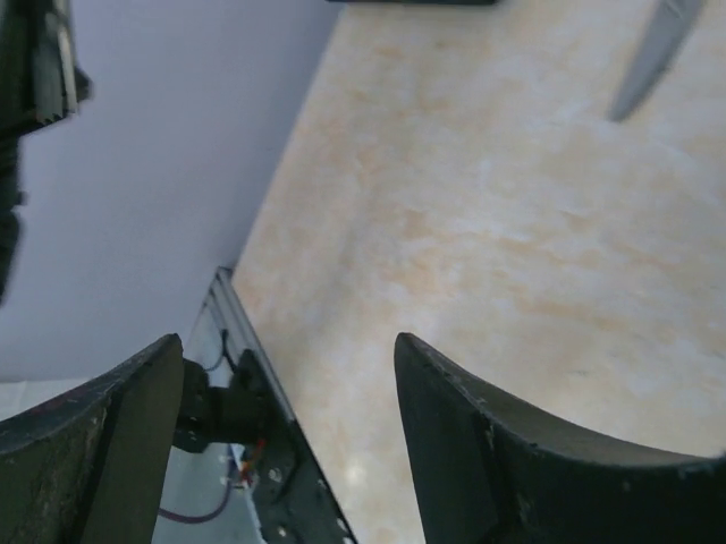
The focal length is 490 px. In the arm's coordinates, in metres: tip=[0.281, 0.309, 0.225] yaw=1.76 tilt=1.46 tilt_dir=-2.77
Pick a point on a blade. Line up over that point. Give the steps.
Blade: at (657, 42)
Spot straight below the gripper: (638, 419)
Offset right in the image ≈ 0.079 m
Offset up in the image ≈ 0.198 m
Image right, in the arm's axes = (cos(yaw), sin(yaw)) = (cos(1.76), sin(1.76)) = (-0.188, 0.982)
Image up, in the arm's axes = (-sin(yaw), cos(yaw)) = (-0.982, -0.188)
Move = offset right × image right + offset up × image up = 0.079 × (-0.188, 0.982) + 0.198 × (-0.982, -0.188) = (-0.209, 0.040) m
New position = tip + move = (0.281, 0.309) + (-0.209, 0.040) = (0.072, 0.349) m
Distance to move = √((-0.209)² + 0.040²) = 0.213 m
Lined up to begin with (within 0.02 m)? 0.213 ≥ 0.02, so no
